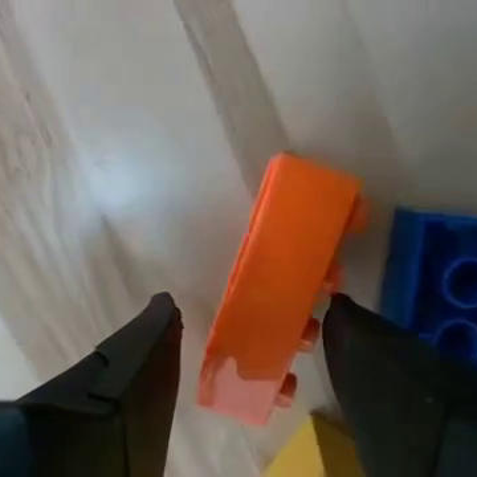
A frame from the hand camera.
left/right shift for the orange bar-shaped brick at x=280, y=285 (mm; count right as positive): 6
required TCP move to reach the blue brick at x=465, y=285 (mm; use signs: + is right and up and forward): [52, 10, -2]
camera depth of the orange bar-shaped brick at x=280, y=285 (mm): 102
